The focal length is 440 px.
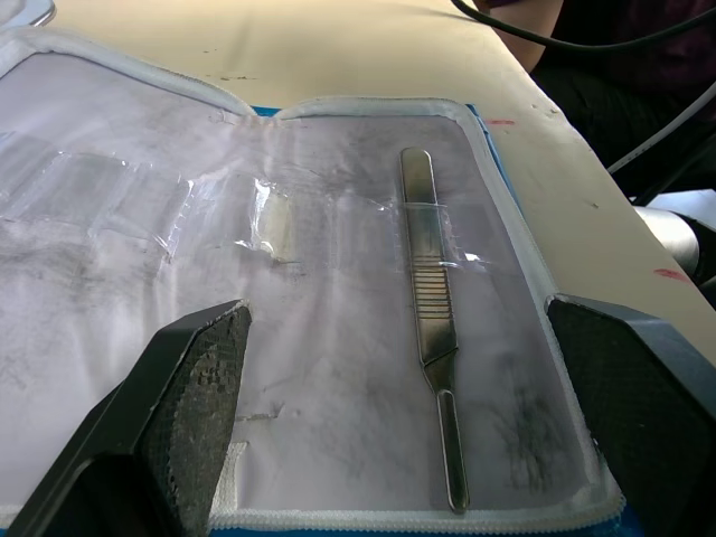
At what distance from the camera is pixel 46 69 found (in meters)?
0.18

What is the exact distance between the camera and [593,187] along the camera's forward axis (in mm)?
164

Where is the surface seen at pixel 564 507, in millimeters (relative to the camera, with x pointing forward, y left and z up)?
(78, -36, -43)

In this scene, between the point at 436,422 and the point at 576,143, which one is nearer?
the point at 436,422

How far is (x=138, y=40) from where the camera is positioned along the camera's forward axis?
0.24 meters

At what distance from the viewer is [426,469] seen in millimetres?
82

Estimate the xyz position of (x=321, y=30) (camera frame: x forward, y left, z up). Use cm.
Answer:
(27.6, 2.4, 14.9)

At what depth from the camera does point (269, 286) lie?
0.373ft

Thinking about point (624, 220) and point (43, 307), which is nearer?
point (43, 307)

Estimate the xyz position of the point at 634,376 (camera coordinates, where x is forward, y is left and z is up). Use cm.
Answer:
(6.9, -4.3, -1.7)

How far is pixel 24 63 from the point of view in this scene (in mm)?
188

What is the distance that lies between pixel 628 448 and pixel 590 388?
0.01 meters

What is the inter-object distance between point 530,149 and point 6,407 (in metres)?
0.19

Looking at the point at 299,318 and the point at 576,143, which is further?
the point at 576,143

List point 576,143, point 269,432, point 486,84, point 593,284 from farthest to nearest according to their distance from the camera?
point 486,84
point 576,143
point 593,284
point 269,432

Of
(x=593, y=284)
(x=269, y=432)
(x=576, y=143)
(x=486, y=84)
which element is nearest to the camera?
(x=269, y=432)

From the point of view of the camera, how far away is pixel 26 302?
10.5cm

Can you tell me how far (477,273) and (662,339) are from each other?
53 mm

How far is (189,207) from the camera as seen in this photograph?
0.438 ft

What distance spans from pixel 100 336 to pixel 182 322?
1.23 inches

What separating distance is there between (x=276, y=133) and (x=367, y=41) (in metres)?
0.14

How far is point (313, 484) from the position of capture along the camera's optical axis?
0.08 metres
